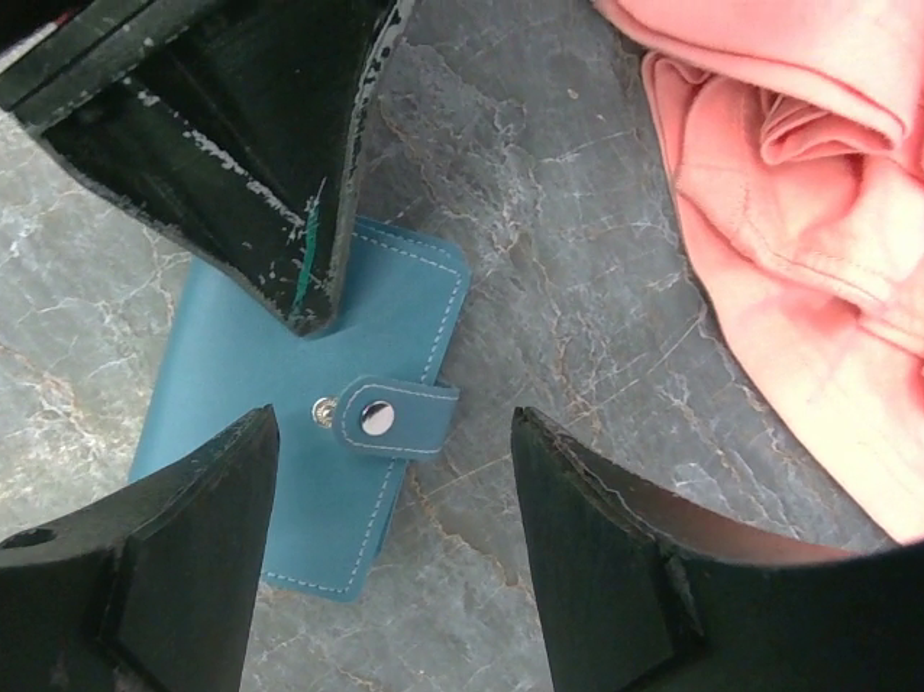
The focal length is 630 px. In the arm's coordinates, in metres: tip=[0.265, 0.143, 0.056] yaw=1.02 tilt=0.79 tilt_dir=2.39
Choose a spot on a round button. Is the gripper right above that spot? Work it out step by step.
Round button: pixel (380, 413)
Spot straight below the gripper: (383, 405)
Gap right in the image: about -0.001 m
Gap up in the image: about -0.002 m
Image right, in the arm's axes = (cos(yaw), sin(yaw)) = (cos(1.02), sin(1.02)) = (0.523, 0.852)
Image up, in the arm's axes = (-sin(yaw), cos(yaw)) = (-0.852, 0.523)
Move = gap right * image right + gap up * image up = -0.001 * (0.523, 0.852) + (-0.002) * (-0.852, 0.523) = (0.001, -0.002) m
New position = tip + move = (0.265, 0.143) + (0.001, -0.002) = (0.266, 0.141) m
Length of the move = sqrt(0.001^2 + (-0.002)^2) = 0.002 m
Lined up (within 0.02 m)? 0.002 < 0.02, so yes
